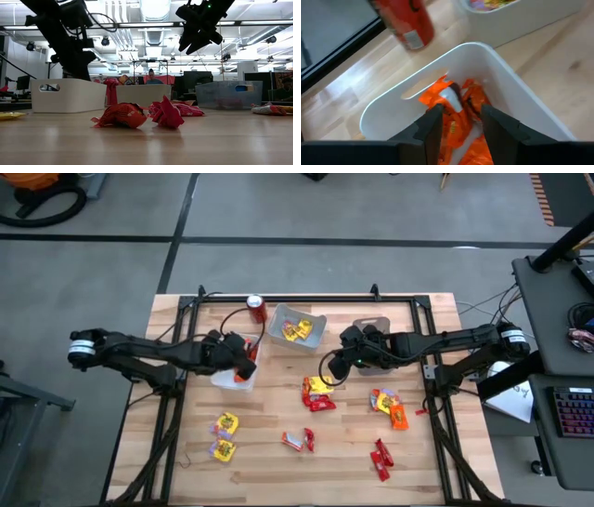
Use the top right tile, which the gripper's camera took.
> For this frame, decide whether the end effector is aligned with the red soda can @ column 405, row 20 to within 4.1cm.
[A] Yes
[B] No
B
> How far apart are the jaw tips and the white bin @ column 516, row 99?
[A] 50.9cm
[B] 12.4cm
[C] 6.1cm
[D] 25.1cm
C
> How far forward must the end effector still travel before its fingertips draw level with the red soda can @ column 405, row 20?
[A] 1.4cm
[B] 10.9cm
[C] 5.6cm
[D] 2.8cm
B
